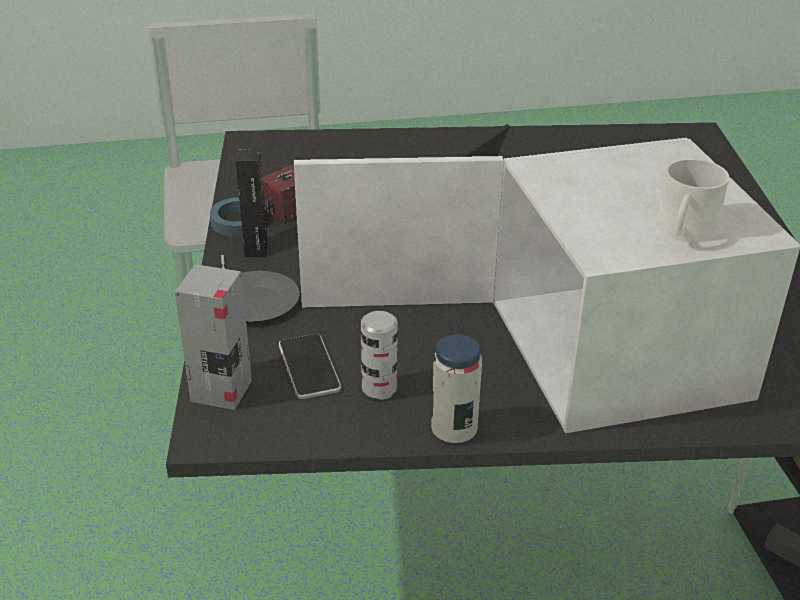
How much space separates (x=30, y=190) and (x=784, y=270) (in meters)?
2.847

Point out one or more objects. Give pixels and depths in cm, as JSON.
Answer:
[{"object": "jar", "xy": [456, 388], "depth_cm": 141.8}, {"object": "plate", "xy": [267, 294], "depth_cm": 177.3}]

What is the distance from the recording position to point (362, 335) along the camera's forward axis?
1502 millimetres

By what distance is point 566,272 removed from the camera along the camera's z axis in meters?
1.758

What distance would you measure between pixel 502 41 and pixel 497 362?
258.2cm

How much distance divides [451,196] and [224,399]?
1.551 feet

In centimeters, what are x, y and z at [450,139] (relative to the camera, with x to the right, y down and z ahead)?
(11.0, -35.0, 225.8)

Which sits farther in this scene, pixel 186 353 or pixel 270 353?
pixel 270 353

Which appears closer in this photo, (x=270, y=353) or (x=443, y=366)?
(x=443, y=366)

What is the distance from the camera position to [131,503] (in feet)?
7.926

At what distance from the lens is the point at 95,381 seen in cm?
277.0

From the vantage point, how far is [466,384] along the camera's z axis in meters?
1.416

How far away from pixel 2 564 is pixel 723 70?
3.300 meters

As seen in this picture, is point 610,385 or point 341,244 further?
point 341,244

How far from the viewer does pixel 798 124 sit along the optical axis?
4.064m

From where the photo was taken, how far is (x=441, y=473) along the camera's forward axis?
8.213 ft

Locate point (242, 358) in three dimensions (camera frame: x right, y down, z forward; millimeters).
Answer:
(-234, 87, 1536)

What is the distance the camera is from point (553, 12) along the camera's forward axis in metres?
3.934
